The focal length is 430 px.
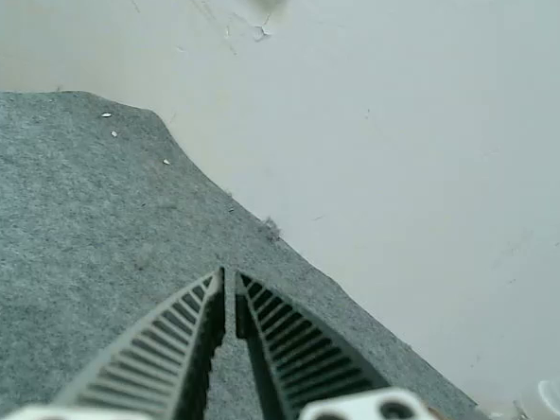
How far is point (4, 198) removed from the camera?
1.002 feet

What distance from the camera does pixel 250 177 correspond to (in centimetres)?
61.0

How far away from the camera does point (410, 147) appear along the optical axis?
51.4cm

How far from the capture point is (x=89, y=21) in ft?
2.223

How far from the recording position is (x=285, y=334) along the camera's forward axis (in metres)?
0.102

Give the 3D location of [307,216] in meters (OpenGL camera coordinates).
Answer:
(0.038, -0.008, -0.585)

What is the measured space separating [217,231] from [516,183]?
0.332m

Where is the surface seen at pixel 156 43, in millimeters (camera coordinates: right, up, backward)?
(-184, 247, -638)

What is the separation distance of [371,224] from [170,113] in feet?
1.117

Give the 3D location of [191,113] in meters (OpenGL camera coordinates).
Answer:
(-0.131, 0.142, -0.634)

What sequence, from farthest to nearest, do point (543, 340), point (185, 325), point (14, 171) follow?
1. point (543, 340)
2. point (14, 171)
3. point (185, 325)

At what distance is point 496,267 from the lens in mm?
496

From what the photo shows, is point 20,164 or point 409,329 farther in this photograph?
point 409,329

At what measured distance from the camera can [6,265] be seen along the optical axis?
262 mm

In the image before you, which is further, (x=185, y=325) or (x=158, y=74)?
(x=158, y=74)

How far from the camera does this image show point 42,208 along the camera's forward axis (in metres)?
0.315

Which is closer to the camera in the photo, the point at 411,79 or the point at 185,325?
the point at 185,325

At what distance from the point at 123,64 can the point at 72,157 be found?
1.102 ft

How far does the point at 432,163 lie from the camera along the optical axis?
50.6cm

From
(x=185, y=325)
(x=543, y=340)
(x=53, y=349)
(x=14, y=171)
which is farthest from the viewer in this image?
(x=543, y=340)

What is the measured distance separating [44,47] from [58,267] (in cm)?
59.0

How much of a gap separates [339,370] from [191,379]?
0.030 m

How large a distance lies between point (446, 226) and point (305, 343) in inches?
18.03
